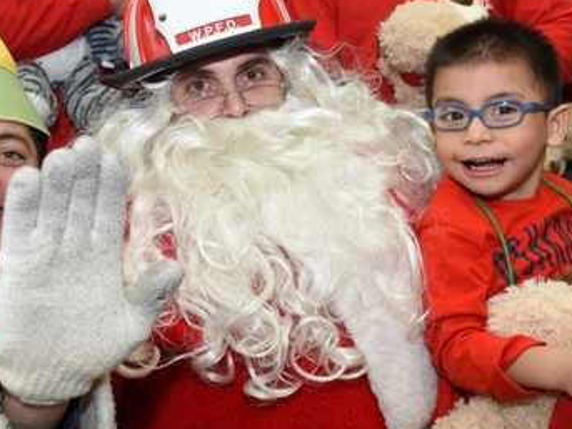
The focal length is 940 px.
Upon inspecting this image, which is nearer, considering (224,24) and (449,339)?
(449,339)

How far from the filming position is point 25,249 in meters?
1.00

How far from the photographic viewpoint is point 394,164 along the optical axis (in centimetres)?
160

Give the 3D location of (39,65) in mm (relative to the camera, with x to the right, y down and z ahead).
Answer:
(-607, -365, 2290)

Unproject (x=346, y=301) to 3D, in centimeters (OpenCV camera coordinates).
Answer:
(9, 12, 137)

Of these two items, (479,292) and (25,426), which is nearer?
(25,426)

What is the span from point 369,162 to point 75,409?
0.62m

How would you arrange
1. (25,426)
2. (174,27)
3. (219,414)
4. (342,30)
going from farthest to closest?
(342,30) → (174,27) → (219,414) → (25,426)

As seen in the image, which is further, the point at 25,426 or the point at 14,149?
the point at 14,149

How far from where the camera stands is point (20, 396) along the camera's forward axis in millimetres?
1102

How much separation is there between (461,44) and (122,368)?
76 centimetres

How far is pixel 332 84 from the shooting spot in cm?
172

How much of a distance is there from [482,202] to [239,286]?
1.47ft

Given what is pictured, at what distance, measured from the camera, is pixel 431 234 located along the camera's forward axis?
4.74ft

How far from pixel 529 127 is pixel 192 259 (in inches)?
23.0

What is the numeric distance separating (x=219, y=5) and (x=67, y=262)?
29.1 inches

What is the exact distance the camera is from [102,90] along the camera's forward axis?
7.28 ft

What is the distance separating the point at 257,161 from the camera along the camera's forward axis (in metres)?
1.48

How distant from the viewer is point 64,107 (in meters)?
2.37

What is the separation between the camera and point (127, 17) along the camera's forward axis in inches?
69.3

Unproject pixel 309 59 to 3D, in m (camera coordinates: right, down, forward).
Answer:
(0.04, -0.29, 1.72)

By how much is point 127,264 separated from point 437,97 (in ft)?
1.93

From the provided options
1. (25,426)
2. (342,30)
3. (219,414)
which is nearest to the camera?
(25,426)
